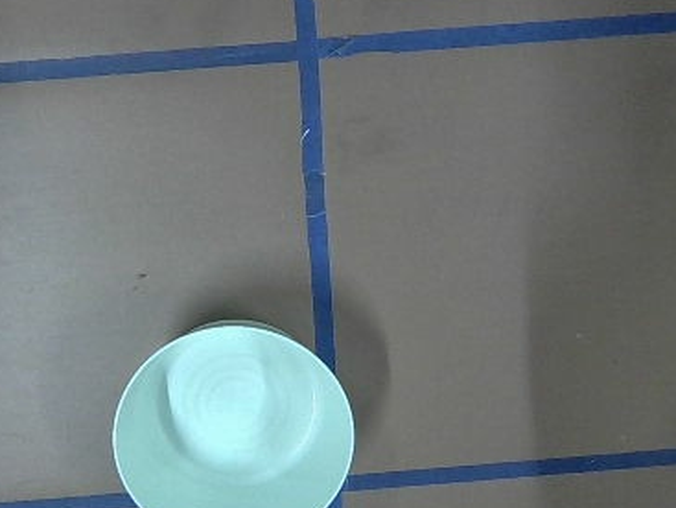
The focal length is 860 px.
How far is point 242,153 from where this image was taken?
0.43 meters

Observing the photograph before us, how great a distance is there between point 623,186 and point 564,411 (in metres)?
0.13

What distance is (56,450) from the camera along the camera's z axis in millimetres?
464

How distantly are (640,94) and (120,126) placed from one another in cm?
26.4

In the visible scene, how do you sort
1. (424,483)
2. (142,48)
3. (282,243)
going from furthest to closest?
1. (424,483)
2. (282,243)
3. (142,48)

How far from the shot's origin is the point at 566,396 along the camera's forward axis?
1.584 ft

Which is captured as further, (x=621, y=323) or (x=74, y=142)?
(x=621, y=323)

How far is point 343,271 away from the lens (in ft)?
1.49

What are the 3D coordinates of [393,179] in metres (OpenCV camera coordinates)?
(0.028, -0.039, 0.444)

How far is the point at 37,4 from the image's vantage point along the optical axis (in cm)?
40.7

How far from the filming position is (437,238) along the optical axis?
454mm

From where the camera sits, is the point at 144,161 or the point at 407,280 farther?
the point at 407,280

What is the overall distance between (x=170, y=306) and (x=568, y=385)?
222mm

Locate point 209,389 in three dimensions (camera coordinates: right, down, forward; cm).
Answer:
(-7.0, 7.3, 46.1)

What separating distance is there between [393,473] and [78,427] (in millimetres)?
176

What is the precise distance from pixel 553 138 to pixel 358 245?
0.11 meters

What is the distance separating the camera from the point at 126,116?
0.42 meters

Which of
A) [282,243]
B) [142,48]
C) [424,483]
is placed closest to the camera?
[142,48]

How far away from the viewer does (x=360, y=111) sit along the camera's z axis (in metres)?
0.43

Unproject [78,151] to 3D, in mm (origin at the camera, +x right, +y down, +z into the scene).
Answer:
(-131, -52, 426)

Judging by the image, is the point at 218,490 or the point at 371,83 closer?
the point at 371,83

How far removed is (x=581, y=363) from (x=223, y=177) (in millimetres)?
219

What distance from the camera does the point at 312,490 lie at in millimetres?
453
